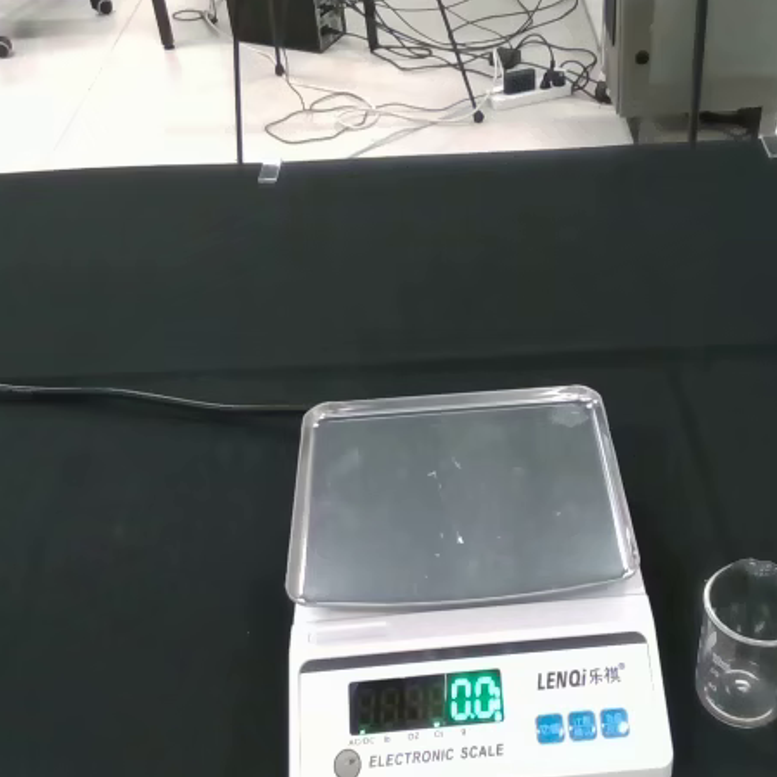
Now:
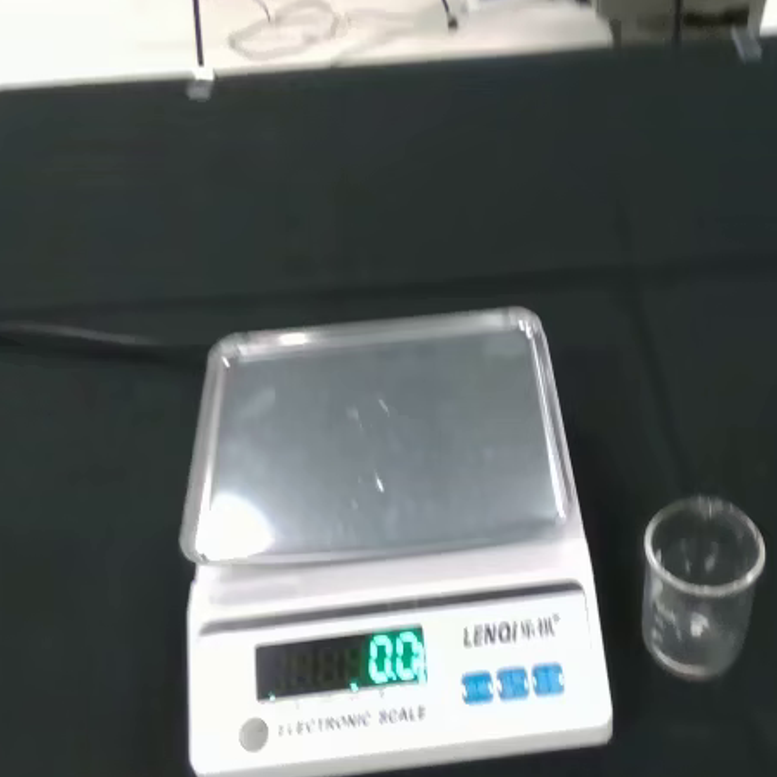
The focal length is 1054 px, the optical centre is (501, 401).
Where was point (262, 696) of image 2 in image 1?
[354, 730]
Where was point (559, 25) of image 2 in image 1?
[581, 121]
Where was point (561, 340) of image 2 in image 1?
[613, 412]
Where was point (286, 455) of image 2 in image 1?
[373, 511]
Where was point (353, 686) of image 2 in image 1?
[436, 724]
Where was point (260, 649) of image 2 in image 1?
[354, 687]
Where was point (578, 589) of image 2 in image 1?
[641, 639]
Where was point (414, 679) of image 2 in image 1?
[491, 718]
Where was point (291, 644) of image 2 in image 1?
[382, 683]
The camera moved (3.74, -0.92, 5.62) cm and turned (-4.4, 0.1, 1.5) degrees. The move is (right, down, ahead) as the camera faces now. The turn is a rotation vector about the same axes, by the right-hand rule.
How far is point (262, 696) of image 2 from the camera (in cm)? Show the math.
In image 1: (354, 730)
Lens distortion: small
With the camera's turn undone = (354, 730) rotated by (4.4, -0.1, -1.5) degrees = (363, 647)
Disparity in x = 363 - 262 = 101 px
Pixels from centre = 363 - 501 = -138 px
Depth = (focal length · move right - pixels from centre · move ahead) / disparity = (1054 · 3.74 - (-138) · 5.62) / 101 = (3941.96 - (-775.56)) / 101 = 4717.52 / 101 = 46.7 cm
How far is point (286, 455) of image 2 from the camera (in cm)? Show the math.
In image 1: (373, 511)
Lens distortion: small
With the camera's turn undone = (373, 511) rotated by (4.4, -0.1, -1.5) degrees = (374, 433)
Disparity in x = 374 - 286 = 88 px
Pixels from centre = 374 - 501 = -127 px
Depth = (focal length · move right - pixels from centre · move ahead) / disparity = (1054 · 3.74 - (-127) · 5.62) / 88 = (3941.96 - (-713.74)) / 88 = 4655.7 / 88 = 52.9 cm
